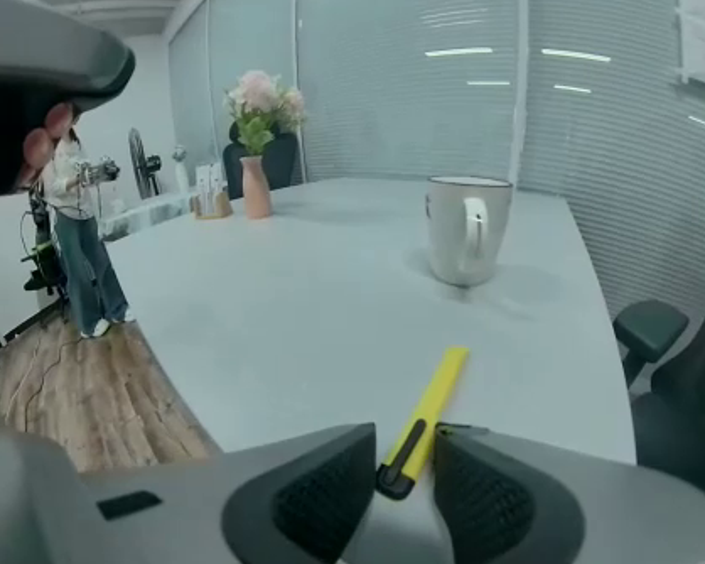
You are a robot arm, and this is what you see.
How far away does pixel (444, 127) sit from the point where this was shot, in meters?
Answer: approximately 0.868 meters
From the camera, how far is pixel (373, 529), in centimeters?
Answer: approximately 7.4 centimeters
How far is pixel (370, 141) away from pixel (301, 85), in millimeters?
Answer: approximately 561 millimeters
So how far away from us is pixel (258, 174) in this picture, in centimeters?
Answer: approximately 53.9 centimeters
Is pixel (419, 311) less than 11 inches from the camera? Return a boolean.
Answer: true
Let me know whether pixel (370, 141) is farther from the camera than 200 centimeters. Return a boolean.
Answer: false
